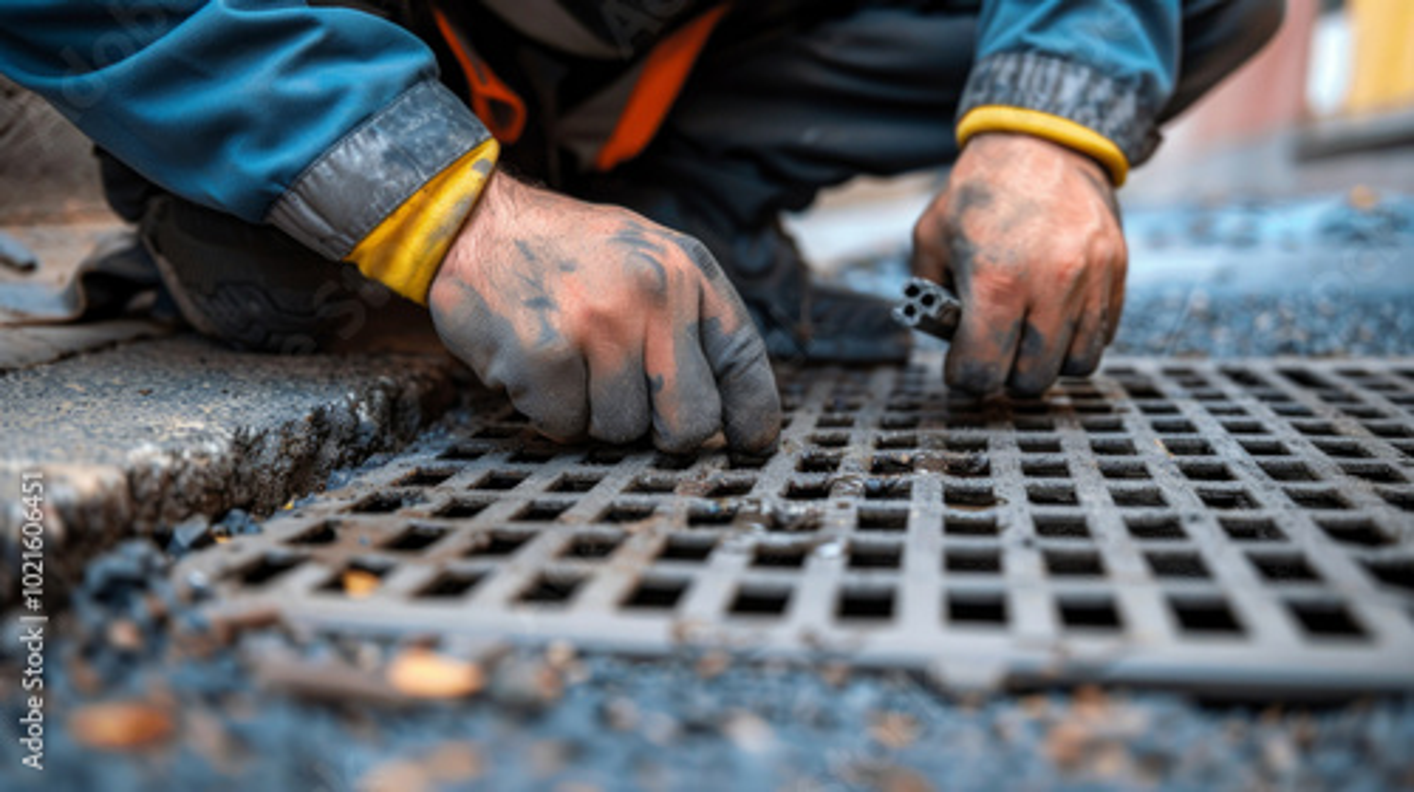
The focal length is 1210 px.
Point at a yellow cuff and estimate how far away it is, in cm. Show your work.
Location: (1044, 131)
Endpoints: (968, 111), (1126, 159)
Apparent size = √((1126 - 968)² + (159 - 111)²) = 165 px
Actual size ≈ 8.0 cm
Depth = focal length × actual size / apparent size = 1210 × 8.0 / 165 = 58.7 cm
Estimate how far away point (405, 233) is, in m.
0.50
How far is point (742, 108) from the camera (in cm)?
78.4
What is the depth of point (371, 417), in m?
0.56
